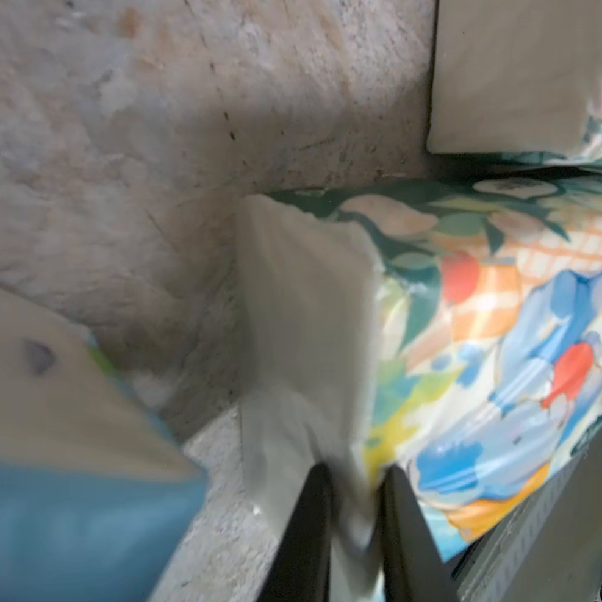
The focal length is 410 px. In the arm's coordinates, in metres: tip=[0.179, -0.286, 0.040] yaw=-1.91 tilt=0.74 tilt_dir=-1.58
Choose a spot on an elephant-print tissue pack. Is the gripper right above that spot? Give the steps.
Elephant-print tissue pack: pixel (501, 330)
Going straight down, the gripper lands at: (273, 406)
Gap right in the image ≈ 0.026 m
Gap up in the image ≈ 0.034 m
Image right, in the arm's axes = (cos(yaw), sin(yaw)) = (cos(-1.91), sin(-1.91)) = (-0.333, -0.943)
Image up, in the arm's axes = (-sin(yaw), cos(yaw)) = (0.943, -0.333)
Move = gap right × image right + gap up × image up = 0.026 × (-0.333, -0.943) + 0.034 × (0.943, -0.333) = (0.023, -0.036) m
Target = tip + move = (0.179, -0.286) + (0.023, -0.036) = (0.202, -0.322) m
Distance to move = √(0.023² + (-0.036)²) = 0.043 m
Lined up (within 0.02 m)? 0.043 ≥ 0.02, so no
